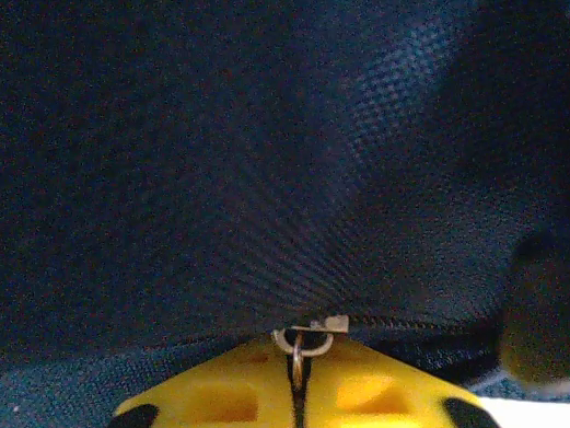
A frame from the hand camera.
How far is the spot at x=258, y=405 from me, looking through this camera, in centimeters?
7
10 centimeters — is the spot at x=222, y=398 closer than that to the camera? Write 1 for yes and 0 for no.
1
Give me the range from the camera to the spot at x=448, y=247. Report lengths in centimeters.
8
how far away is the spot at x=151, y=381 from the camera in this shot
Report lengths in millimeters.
97
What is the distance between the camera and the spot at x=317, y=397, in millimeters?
66
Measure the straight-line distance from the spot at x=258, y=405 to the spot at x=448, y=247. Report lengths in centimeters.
4
